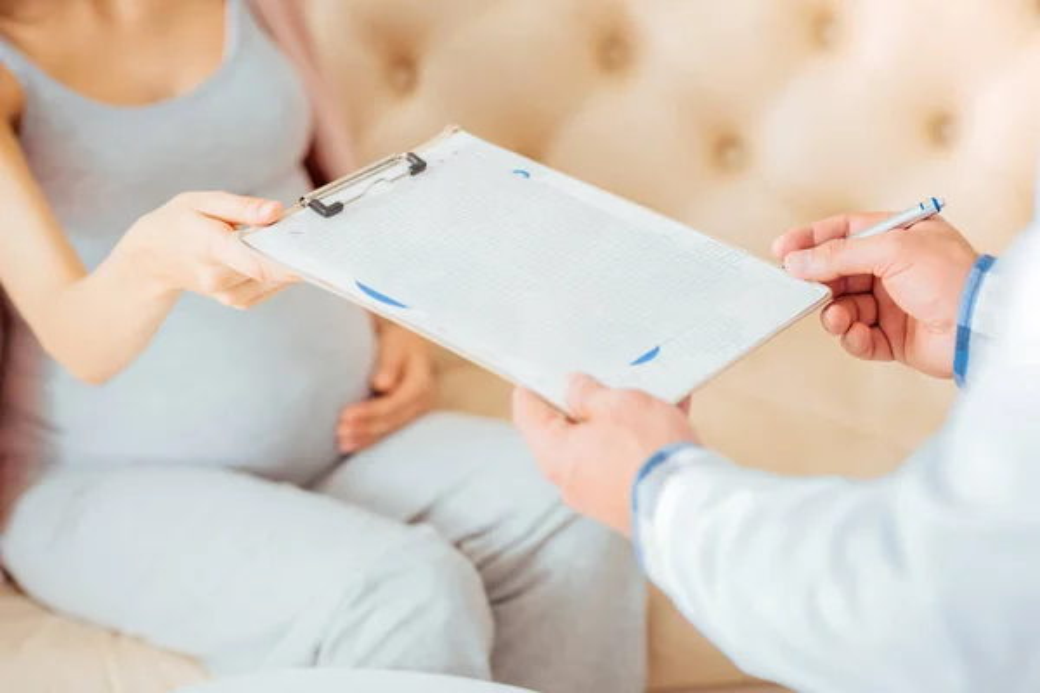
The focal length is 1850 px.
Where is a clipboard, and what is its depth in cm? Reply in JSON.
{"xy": [536, 272], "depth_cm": 108.5}
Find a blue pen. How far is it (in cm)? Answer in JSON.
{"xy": [905, 219], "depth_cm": 113.4}
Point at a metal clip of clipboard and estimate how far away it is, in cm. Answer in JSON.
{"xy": [371, 177], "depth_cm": 117.1}
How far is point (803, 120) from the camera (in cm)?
151.0
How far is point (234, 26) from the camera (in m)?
1.359
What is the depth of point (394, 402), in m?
1.398
